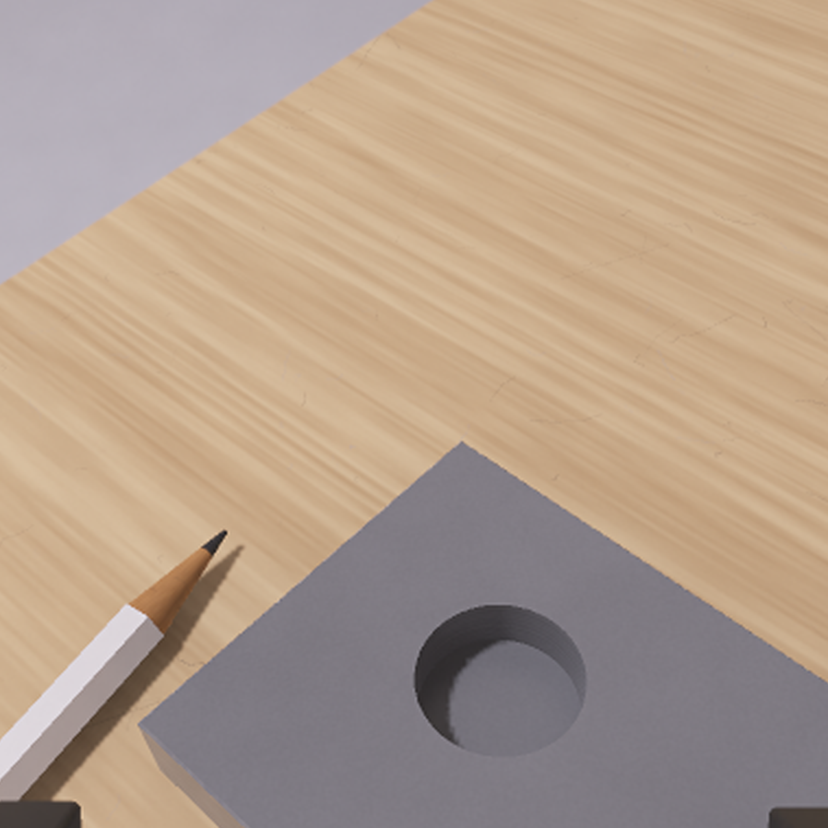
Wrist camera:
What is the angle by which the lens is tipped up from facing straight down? 42 deg.
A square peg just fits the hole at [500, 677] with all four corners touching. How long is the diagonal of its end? 0.028 m.
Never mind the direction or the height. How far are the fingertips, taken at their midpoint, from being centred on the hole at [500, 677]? 0.045 m.
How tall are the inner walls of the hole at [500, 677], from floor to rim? 0.012 m.
